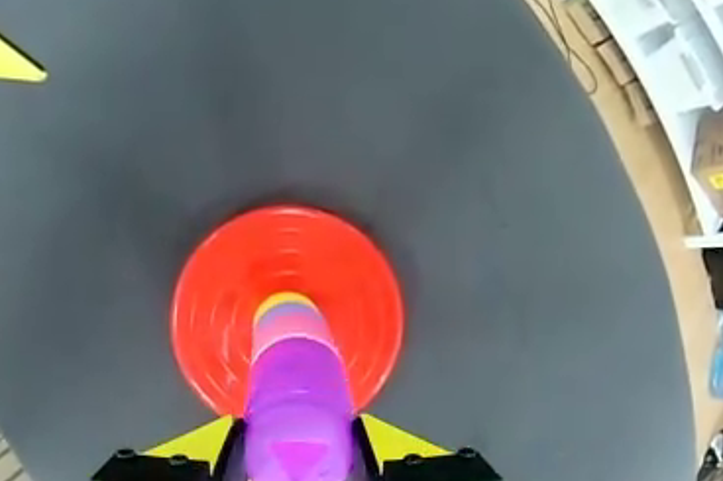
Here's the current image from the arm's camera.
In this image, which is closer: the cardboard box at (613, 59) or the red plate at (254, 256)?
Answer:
red plate
